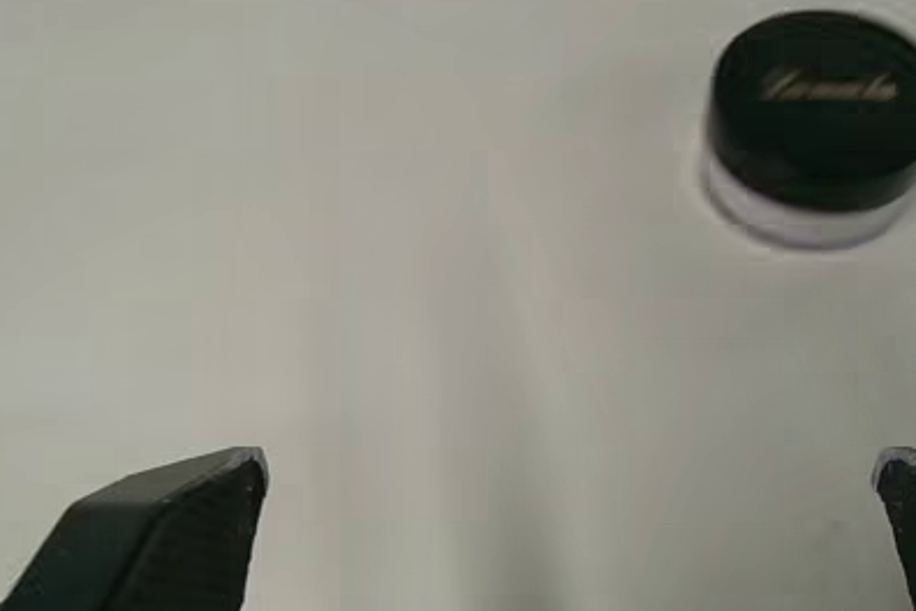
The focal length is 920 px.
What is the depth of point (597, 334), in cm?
20.4
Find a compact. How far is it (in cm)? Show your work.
Location: (824, 121)
Edges: (760, 235), (868, 20)
Size in pixels = √((868 − 760)² + (235 − 20)²) = 241 px
Actual size ≈ 5.5 cm
Depth = focal length × actual size ÷ size in pixels = 920 × 5.5 ÷ 241 = 21.0 cm
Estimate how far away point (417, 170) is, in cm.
23.3
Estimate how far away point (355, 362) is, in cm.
20.7
